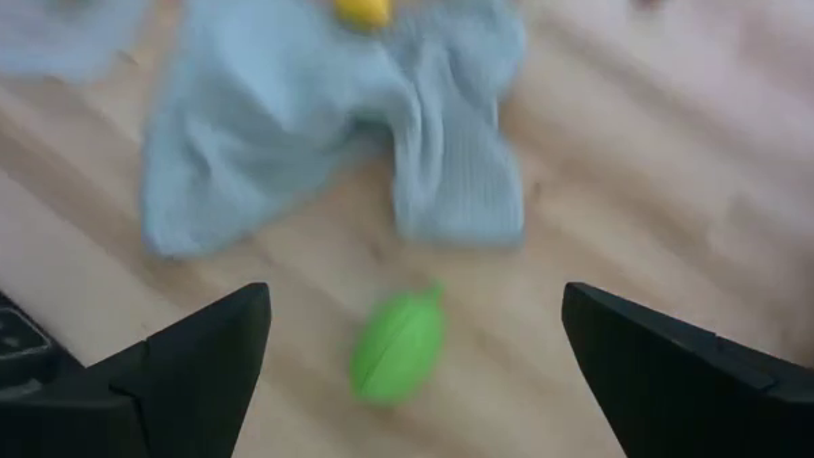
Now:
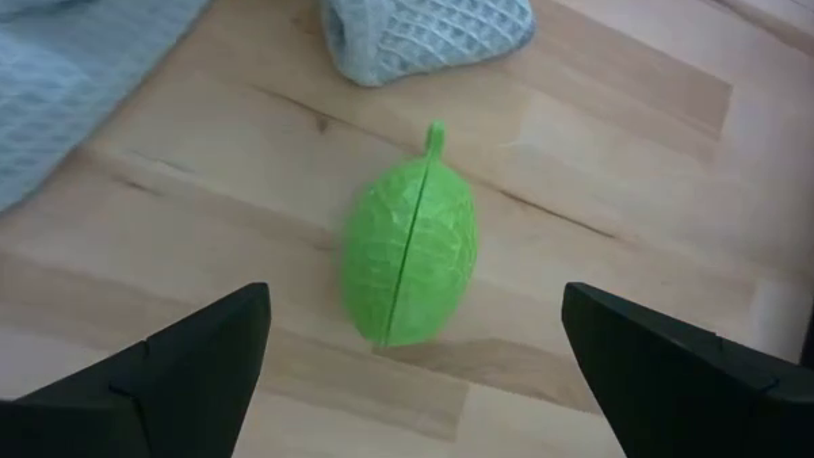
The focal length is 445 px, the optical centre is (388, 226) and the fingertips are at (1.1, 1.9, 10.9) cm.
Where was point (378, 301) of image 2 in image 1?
[363, 366]
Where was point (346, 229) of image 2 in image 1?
[369, 319]
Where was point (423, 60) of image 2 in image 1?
[444, 236]
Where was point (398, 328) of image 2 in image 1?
[371, 385]
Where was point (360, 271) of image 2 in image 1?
[364, 347]
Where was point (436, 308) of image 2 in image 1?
[393, 388]
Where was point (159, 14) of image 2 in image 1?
[309, 177]
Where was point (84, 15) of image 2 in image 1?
[277, 170]
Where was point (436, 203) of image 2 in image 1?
[414, 324]
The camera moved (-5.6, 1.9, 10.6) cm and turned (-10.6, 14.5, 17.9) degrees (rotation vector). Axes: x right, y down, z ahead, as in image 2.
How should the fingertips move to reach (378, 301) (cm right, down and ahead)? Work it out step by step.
Match in image 1: (363, 366)
Lens distortion: small
Corrected for the turn = (363, 366) rotated by (10.6, -14.5, -17.9) degrees = (283, 302)
Shift in x = 283 - 378 = -95 px
Pixels from centre = 283 - 388 = -105 px
Depth = (focal length · move right - pixels from centre · move ahead) / shift = (445 · (-5.6) - (-105) · 10.6) / (-95) = (-2492 - (-1113)) / (-95) = -1379 / (-95) = 14.5 cm
Right of the camera = (x - centre x) · depth / focal length = (378 - 388) · 14.5 / 445 = -0.3 cm
Down from the camera = (y - centre y) · depth / focal length = (301 - 226) · 14.5 / 445 = 2.4 cm
From the fingertips = (right, down, depth) - fingertips = (-0.3, 2.4, 14.5) - (1.1, 1.9, 10.9) = (-1.4, 0.5, 3.6) cm
Is that point where the fingertips would close? no
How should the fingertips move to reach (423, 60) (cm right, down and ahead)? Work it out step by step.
Match in image 1: (444, 236)
Lens distortion: small
Corrected for the turn = (444, 236) rotated by (10.6, -14.5, -17.9) degrees = (320, 154)
Shift in x = 320 - 423 = -103 px
Pixels from centre = 320 - 388 = -68 px
Depth = (focal length · move right - pixels from centre · move ahead) / shift = (445 · (-5.6) - (-68) · 10.6) / (-103) = (-2492 - (-720.8)) / (-103) = -1771.2 / (-103) = 17.2 cm
Right of the camera = (x - centre x) · depth / focal length = (423 - 388) · 17.2 / 445 = 1.4 cm
Down from the camera = (y - centre y) · depth / focal length = (60 - 226) · 17.2 / 445 = -6.4 cm
From the fingertips = (right, down, depth) - fingertips = (1.4, -6.4, 17.2) - (1.1, 1.9, 10.9) = (0.3, -8.3, 6.3) cm
Is that point where the fingertips would close? no
